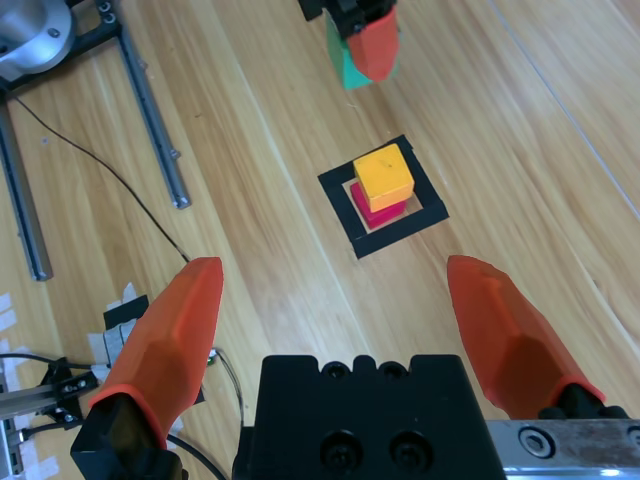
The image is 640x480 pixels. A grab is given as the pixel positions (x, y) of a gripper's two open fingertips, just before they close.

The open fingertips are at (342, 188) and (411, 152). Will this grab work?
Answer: Yes

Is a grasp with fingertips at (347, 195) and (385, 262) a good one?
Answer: No

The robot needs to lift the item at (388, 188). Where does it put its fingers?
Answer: [[353, 200], [415, 170]]

